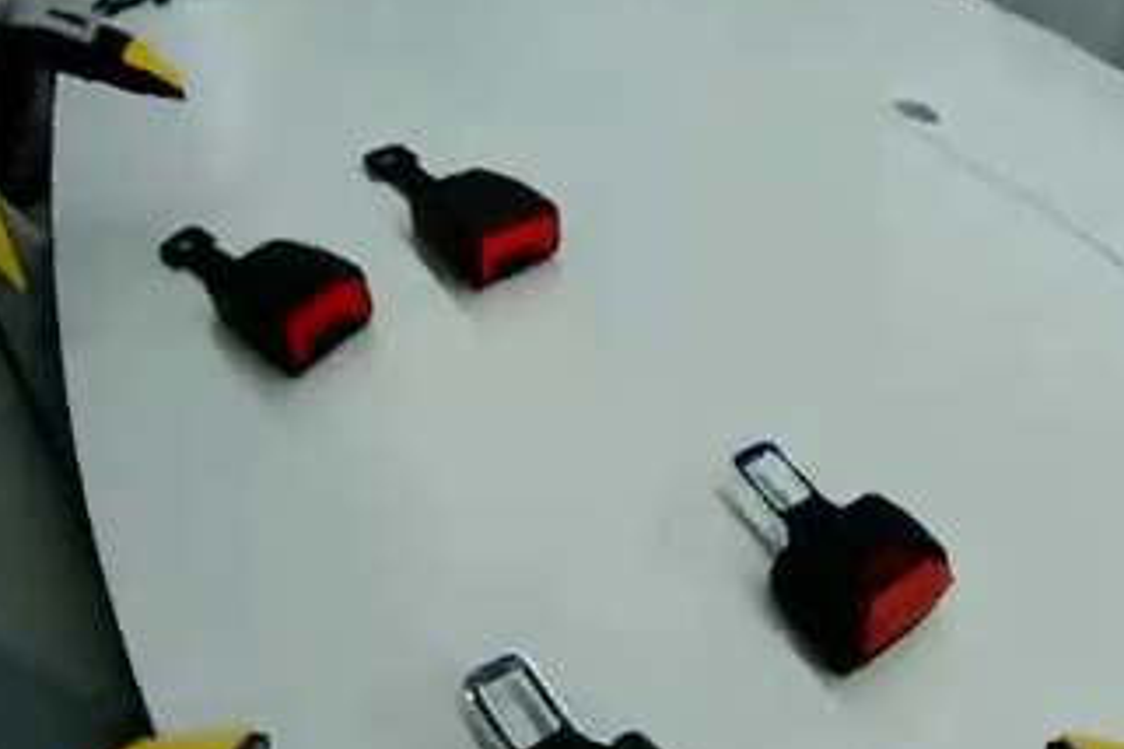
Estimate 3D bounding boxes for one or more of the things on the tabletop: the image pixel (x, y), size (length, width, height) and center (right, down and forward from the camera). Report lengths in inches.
black red seat belt buckle: [856, 579]; [3.1, 1.8, 1.2]; [3.3, 2.3, 9.0] in

